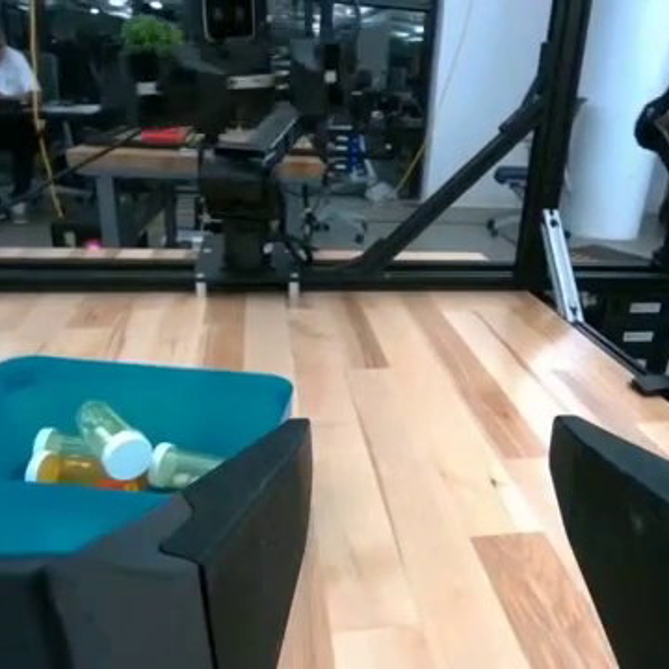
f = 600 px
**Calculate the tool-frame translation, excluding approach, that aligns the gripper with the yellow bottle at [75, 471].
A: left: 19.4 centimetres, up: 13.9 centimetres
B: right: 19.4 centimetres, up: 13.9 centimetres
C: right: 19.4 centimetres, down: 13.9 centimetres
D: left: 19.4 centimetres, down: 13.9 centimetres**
D

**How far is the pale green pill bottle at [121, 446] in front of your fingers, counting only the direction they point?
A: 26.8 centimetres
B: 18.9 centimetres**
B

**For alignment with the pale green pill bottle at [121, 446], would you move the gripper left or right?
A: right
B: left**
B

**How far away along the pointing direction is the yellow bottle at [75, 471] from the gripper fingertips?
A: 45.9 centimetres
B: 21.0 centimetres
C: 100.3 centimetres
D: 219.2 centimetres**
B

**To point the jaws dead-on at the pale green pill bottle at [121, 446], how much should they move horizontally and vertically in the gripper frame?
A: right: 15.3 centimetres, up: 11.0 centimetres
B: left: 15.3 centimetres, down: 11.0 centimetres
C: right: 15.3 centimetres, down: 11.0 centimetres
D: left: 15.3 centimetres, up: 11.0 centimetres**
B

